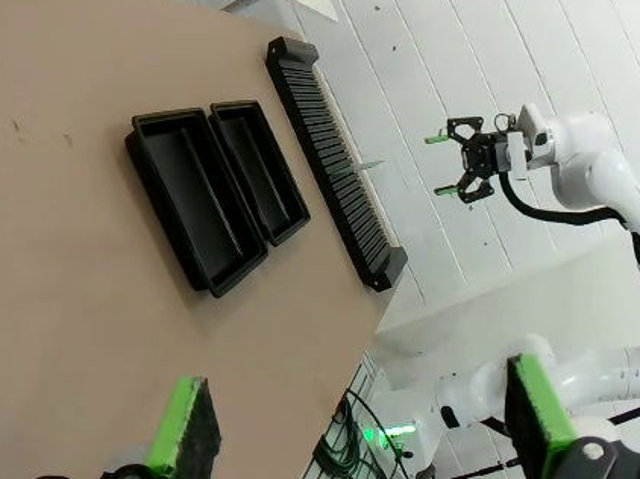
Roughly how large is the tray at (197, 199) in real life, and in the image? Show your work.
Physical span ≈ 18.9 cm
Edge pixels: (158, 114), (236, 283)
Span in pixels = √((236 - 158)² + (283 - 114)²) = 186 px
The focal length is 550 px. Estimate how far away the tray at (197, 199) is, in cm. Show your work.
Depth = focal length · physical span / span in pixels = 550 · 18.9 / 186 = 55.9 cm
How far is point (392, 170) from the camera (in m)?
2.16
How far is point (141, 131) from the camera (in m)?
0.49
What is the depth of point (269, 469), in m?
0.50
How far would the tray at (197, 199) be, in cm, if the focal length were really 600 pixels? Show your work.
Depth = focal length · physical span / span in pixels = 600 · 18.9 / 186 = 61.0 cm
